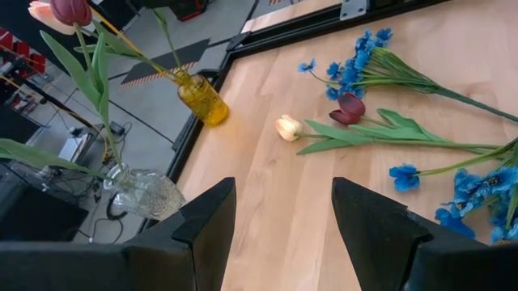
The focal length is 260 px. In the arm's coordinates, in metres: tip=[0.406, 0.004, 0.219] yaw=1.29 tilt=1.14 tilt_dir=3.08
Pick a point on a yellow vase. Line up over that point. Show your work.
Yellow vase: at (202, 99)
Where the gripper would land: below the picture
Gap right in the picture: about -0.206 m
Gap up in the picture: about 0.352 m
Picture right, in the arm's axes = (cos(yaw), sin(yaw)) = (cos(1.29), sin(1.29)) = (0.277, 0.961)
Picture up, in the arm's axes = (-sin(yaw), cos(yaw)) = (-0.961, 0.277)
Move = gap right * picture right + gap up * picture up = -0.206 * (0.277, 0.961) + 0.352 * (-0.961, 0.277) = (-0.395, -0.100) m
New position = tip + move = (0.406, 0.004) + (-0.395, -0.100) = (0.011, -0.096) m
Distance to move = sqrt((-0.395)^2 + (-0.100)^2) = 0.407 m
Already lined up (within 0.02 m)? 0.407 >= 0.02, so no
